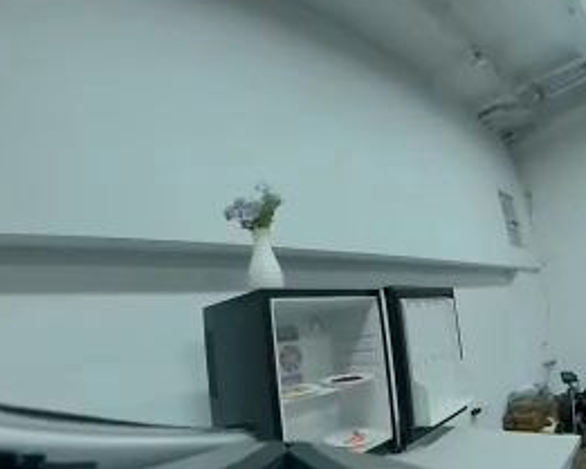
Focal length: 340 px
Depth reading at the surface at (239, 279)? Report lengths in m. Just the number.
1.38
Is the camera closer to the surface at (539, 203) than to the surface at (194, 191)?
nope
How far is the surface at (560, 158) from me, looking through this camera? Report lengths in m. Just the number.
3.18
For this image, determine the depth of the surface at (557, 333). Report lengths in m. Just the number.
2.97
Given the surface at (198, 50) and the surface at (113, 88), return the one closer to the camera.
surface at (113, 88)
